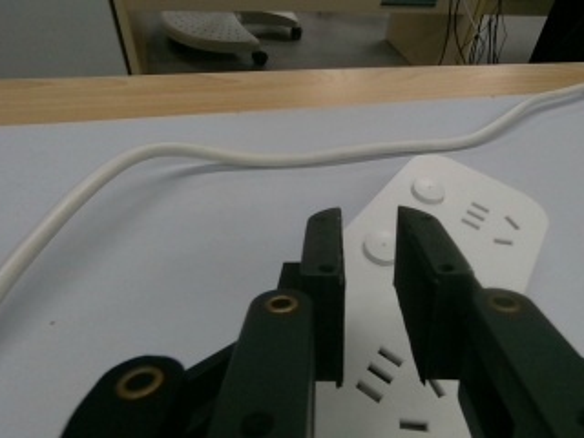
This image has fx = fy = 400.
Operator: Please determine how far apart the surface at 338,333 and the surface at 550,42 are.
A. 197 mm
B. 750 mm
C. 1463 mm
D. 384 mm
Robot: C
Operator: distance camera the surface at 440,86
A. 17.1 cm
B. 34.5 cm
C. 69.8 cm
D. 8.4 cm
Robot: B
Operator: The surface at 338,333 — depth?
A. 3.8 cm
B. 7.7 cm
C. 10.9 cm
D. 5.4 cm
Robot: B
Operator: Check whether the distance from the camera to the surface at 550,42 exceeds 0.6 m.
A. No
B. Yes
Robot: B
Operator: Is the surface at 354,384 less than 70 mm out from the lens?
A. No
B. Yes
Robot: A
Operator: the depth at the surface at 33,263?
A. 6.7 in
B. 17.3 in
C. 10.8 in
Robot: A
